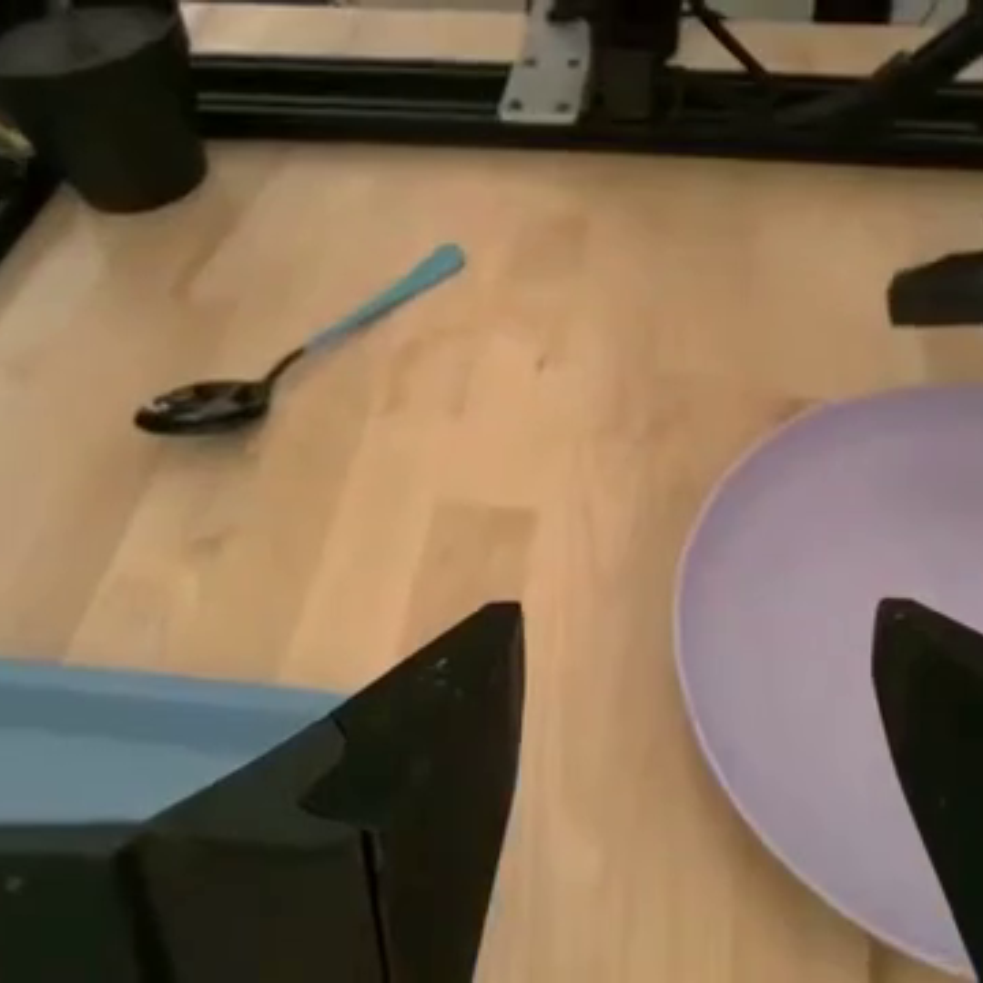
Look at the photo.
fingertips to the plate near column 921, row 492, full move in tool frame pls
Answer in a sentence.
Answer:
Measured from the fingertips in the gripper's frame, the plate near column 921, row 492 lies 13.2 cm right, 8.2 cm down and 29.5 cm forward.
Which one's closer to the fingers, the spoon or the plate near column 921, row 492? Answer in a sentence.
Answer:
Of the two candidates, the spoon and the plate near column 921, row 492, the one nearest the TCP is the plate.
